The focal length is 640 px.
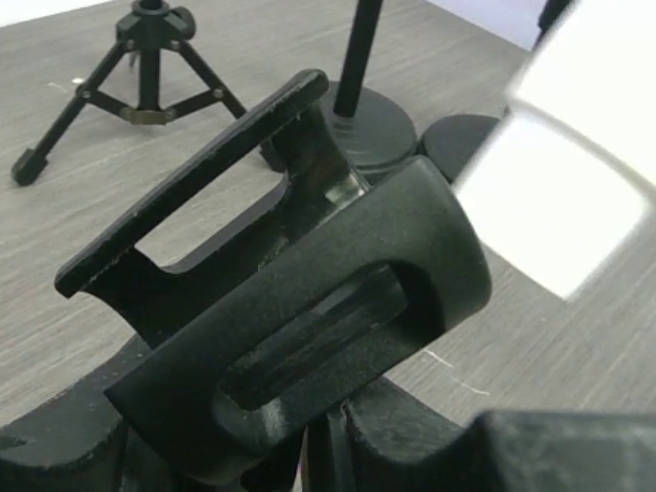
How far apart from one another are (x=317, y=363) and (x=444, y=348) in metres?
0.27

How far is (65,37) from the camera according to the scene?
49.9 centimetres

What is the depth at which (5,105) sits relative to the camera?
1.378 ft

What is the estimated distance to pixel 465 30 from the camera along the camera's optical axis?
2.122ft

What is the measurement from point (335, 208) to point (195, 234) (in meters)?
0.29

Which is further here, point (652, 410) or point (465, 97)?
point (465, 97)

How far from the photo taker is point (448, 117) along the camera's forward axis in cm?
48.9

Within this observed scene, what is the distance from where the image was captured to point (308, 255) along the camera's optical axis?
79 millimetres

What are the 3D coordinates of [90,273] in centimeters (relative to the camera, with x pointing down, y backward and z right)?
(0.4, -8.4, -3.2)

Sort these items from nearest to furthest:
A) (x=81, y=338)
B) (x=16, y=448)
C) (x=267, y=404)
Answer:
(x=16, y=448) → (x=267, y=404) → (x=81, y=338)

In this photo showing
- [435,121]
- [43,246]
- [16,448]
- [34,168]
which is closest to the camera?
[16,448]

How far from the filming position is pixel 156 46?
14.75 inches

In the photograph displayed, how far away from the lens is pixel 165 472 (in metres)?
0.09

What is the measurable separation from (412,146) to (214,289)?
1.226 feet

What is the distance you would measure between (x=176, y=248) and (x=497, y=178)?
280mm

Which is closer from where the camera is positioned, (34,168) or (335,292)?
(335,292)

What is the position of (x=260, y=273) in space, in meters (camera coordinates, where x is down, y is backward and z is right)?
(0.003, -0.079, -0.009)

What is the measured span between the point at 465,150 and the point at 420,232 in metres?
0.39

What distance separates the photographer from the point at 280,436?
0.09 meters

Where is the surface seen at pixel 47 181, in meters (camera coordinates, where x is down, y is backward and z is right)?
(-0.040, -0.374, -0.172)

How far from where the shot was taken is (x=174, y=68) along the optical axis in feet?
1.63

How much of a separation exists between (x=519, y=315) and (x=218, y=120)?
24.3cm

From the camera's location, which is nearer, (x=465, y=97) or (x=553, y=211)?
(x=553, y=211)
